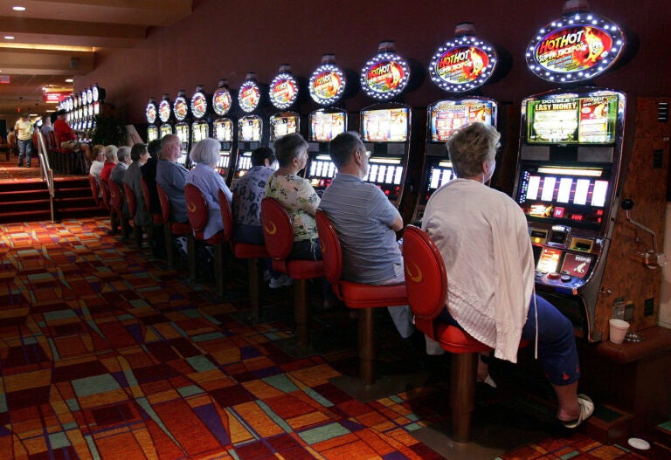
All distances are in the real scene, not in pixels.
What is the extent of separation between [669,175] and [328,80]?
9.21 feet

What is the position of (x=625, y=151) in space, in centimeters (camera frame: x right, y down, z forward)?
(132, -36, 273)

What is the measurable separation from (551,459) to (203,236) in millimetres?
3217

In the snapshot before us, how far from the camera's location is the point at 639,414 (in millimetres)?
2809

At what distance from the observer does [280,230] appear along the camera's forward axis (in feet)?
11.8

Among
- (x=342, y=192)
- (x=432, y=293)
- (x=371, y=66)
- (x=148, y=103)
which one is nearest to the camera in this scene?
(x=432, y=293)

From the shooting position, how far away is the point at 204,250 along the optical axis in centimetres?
569

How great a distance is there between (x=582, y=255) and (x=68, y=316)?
3.80 metres

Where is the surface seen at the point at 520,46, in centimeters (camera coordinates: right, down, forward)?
(120, -119, 388)

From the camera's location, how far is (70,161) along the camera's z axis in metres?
13.8

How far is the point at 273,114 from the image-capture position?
6.22 metres

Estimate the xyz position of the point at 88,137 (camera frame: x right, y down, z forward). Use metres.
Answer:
(-5.36, -2.01, 13.02)

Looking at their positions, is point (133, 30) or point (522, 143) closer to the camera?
point (522, 143)

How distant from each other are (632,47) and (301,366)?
8.01ft

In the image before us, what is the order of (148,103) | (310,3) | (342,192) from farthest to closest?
(148,103) > (310,3) > (342,192)

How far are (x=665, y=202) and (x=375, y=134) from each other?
2.07 metres

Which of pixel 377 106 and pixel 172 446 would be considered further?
pixel 377 106

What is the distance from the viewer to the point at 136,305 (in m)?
4.94

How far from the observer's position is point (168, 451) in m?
2.64

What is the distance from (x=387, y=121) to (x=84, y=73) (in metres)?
14.1

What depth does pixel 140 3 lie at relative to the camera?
8359mm

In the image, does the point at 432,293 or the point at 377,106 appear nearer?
the point at 432,293

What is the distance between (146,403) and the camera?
10.2 ft
